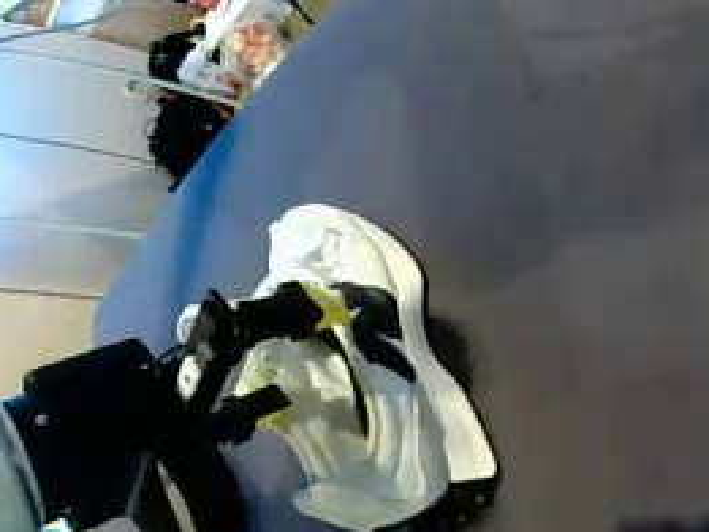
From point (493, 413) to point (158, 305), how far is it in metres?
0.641

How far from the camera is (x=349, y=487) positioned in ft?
1.025

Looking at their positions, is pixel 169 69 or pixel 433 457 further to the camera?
pixel 169 69

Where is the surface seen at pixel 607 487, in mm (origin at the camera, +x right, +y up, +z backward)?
(144, -116, -283)

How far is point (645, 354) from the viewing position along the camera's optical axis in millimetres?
286

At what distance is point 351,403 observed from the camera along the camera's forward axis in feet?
1.130

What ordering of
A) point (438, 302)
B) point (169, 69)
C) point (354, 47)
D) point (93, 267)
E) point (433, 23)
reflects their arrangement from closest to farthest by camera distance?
point (438, 302)
point (433, 23)
point (354, 47)
point (93, 267)
point (169, 69)

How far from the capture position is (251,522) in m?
0.563

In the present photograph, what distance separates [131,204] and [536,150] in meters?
2.568

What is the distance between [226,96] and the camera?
2.569 meters

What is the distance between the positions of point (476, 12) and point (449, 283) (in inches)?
9.18

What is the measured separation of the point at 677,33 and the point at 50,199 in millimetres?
2606

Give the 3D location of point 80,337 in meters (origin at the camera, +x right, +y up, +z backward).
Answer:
(-1.152, -0.252, -2.221)

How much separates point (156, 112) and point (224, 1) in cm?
75.9

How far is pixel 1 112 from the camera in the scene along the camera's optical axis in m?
2.334

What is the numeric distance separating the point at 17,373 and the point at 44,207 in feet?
2.558

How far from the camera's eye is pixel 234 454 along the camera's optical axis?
0.605 meters

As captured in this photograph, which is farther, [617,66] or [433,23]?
[433,23]

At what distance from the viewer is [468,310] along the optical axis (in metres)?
0.391

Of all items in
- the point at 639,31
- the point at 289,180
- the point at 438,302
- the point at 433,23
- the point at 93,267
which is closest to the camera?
the point at 639,31

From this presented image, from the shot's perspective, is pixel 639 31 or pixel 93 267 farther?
pixel 93 267

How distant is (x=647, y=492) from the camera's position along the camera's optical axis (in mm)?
262

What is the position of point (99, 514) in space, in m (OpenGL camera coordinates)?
(-0.121, -0.110, -0.230)
